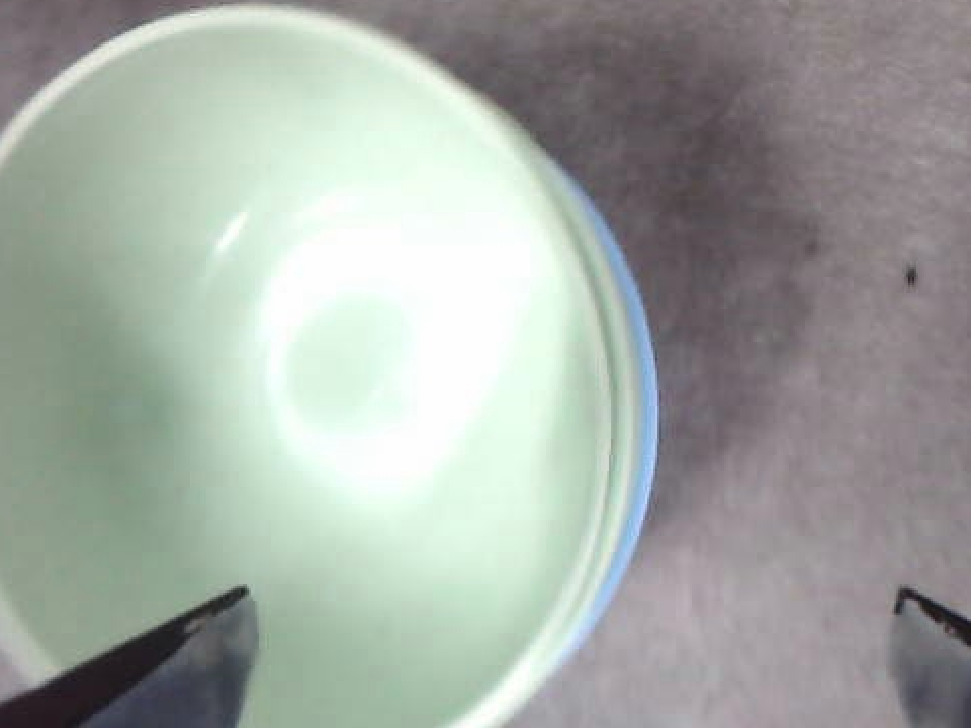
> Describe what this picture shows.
A close view from above of a shiny pale green bowl stacked with others, with a blue rim showing beneath it, on a greyish surface with two dark gripper fingers at the bottom edge.
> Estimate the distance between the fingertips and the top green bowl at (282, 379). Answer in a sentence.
The Euclidean distance from the gripper fingertips to the top green bowl at (282, 379) is 13.3 cm.
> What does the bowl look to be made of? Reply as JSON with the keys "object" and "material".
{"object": "bowl", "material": "smooth, glossy material, possibly plastic"}
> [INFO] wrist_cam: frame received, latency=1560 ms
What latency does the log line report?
1560 ms
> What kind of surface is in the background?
A mottled greyish-purple surface
